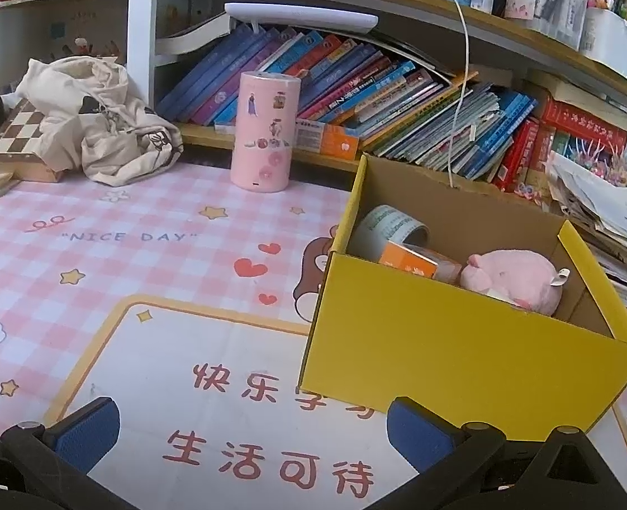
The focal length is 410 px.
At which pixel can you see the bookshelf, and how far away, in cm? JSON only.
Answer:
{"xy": [376, 96], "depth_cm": 66.0}

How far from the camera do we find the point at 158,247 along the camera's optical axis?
423mm

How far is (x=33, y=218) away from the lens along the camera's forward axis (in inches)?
17.16

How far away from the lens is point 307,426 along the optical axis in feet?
0.886

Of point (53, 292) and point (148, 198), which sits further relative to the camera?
point (148, 198)

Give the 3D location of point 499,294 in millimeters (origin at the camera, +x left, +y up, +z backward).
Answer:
(-176, -33, -365)

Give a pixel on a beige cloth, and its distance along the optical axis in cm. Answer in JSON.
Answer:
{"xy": [96, 118], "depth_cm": 52.7}

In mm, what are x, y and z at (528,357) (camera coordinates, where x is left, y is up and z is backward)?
(-141, -60, -238)

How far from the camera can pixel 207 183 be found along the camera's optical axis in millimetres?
587

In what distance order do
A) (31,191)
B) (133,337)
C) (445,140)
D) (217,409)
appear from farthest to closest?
(445,140)
(31,191)
(133,337)
(217,409)

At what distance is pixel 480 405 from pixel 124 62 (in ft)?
2.402

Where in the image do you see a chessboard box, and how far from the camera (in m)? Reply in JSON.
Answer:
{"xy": [22, 144], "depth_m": 0.503}

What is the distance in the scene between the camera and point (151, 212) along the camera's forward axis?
48.7 cm

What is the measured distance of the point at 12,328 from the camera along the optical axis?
282mm

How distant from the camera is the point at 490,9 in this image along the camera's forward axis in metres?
0.517

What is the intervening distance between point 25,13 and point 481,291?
41.17 inches

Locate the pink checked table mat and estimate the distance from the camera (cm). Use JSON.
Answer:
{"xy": [131, 264], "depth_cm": 39.1}

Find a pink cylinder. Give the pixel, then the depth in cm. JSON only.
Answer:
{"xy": [265, 132], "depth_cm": 54.3}

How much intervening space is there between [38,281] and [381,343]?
0.320 metres

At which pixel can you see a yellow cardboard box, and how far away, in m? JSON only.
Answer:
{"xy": [460, 353], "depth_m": 0.249}

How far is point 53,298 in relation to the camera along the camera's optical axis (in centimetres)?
32.4

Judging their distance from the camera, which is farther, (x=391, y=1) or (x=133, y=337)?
(x=391, y=1)

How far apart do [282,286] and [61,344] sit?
212mm
